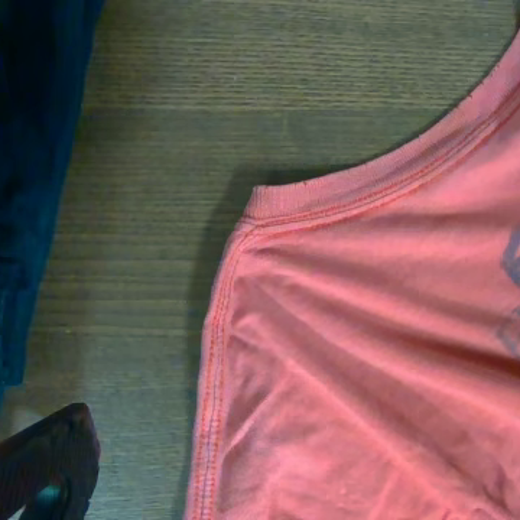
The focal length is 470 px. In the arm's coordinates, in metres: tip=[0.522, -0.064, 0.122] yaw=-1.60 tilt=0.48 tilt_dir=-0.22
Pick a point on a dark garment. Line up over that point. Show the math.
Dark garment: at (23, 36)
Going straight down, the gripper lands at: (298, 336)
Error right in the image ≈ -0.103 m
Error up in the image ≈ 0.116 m
Image right, in the arm's axes = (cos(yaw), sin(yaw)) = (cos(-1.60), sin(-1.60)) = (-0.029, -1.000)
Image up, in the arm's axes = (-sin(yaw), cos(yaw)) = (1.000, -0.029)
Move = error right × image right + error up × image up = -0.103 × (-0.029, -1.000) + 0.116 × (1.000, -0.029) = (0.119, 0.100) m
Goal = tip + move = (0.522, -0.064) + (0.119, 0.100) = (0.641, 0.036) m
Length of the move = √(0.119² + 0.100²) = 0.155 m
Lined up before the move (within 0.02 m)? 0.155 ≥ 0.02, so no
